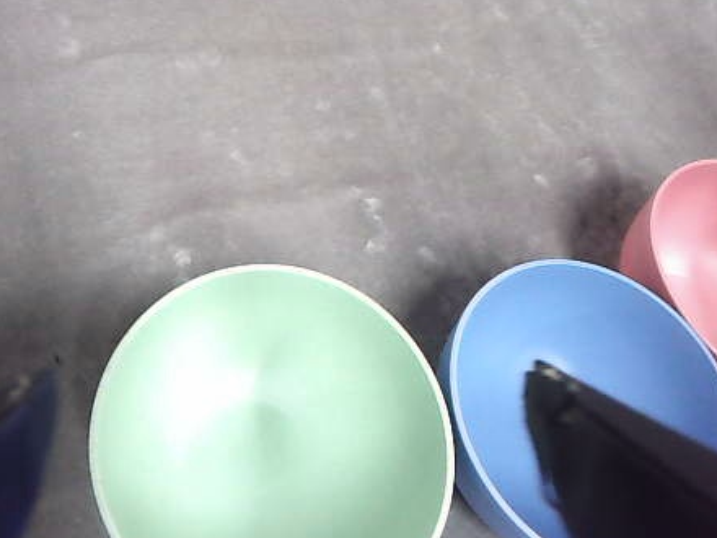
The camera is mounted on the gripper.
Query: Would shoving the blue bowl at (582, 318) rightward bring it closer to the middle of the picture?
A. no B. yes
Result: A. no
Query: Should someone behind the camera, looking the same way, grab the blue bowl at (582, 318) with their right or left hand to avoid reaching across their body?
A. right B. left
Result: A. right
